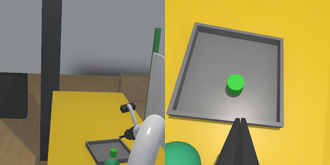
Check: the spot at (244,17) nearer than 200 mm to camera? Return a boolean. false
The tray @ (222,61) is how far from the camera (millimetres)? 294 mm
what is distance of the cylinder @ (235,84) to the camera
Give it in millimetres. 249 mm
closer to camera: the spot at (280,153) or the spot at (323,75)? the spot at (280,153)
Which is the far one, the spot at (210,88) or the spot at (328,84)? the spot at (328,84)
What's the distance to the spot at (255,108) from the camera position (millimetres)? 266 mm
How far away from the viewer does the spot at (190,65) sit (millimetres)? 281 mm
